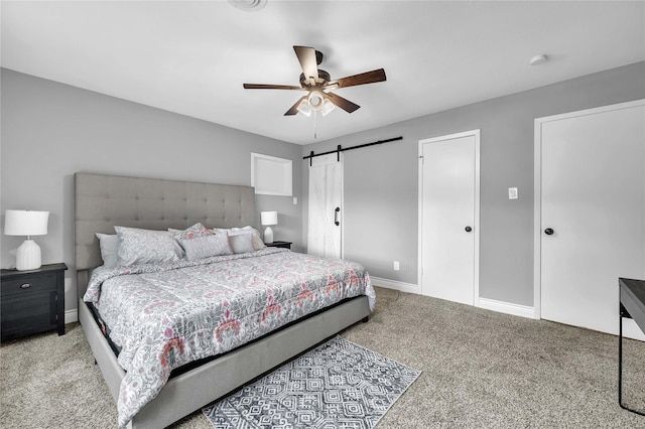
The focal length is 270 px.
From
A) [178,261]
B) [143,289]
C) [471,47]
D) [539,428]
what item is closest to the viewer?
[539,428]

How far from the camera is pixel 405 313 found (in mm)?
3074

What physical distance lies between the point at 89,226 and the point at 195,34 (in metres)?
2.23

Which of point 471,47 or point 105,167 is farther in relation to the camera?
point 105,167

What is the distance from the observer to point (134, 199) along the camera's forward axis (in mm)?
3107

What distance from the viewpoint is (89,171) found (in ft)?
9.59

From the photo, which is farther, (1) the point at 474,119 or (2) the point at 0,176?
(1) the point at 474,119

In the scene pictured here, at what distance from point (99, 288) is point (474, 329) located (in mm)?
3406

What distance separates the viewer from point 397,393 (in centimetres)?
173

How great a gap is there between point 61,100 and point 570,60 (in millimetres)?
4916

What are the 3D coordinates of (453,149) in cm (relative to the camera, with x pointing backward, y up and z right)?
(-345, 84, 169)

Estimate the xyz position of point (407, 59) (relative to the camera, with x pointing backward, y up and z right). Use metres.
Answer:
(-2.37, 1.37, 0.76)

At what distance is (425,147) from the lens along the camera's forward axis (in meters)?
3.70

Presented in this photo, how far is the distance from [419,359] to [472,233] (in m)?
1.85

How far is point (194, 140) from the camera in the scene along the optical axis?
3.74m

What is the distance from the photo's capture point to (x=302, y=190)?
209 inches

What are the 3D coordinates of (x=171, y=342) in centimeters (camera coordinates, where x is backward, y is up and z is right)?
(-140, -67, -79)

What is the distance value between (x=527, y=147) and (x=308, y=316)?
295cm

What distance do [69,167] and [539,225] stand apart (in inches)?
198

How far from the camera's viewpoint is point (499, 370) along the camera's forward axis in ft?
6.51

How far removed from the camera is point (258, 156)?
14.9 ft

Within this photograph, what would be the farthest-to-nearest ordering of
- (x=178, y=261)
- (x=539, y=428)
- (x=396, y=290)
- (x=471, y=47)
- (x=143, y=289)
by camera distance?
(x=396, y=290) → (x=178, y=261) → (x=471, y=47) → (x=143, y=289) → (x=539, y=428)

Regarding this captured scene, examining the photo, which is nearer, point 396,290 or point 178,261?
point 178,261
